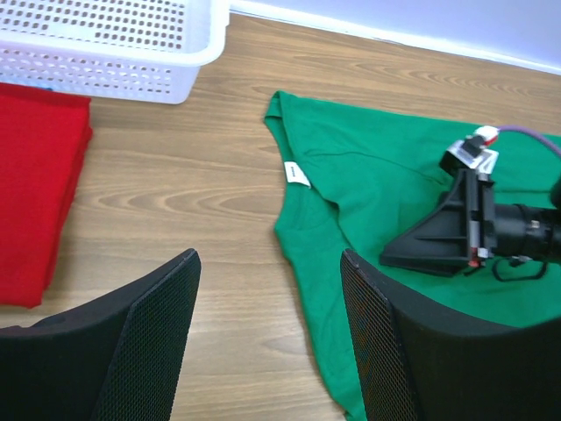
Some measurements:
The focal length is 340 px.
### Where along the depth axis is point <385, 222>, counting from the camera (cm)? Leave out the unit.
40.4

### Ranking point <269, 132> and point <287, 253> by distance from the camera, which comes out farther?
point <269, 132>

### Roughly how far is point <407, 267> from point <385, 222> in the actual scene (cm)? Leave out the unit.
5.8

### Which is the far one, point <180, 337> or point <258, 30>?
point <258, 30>

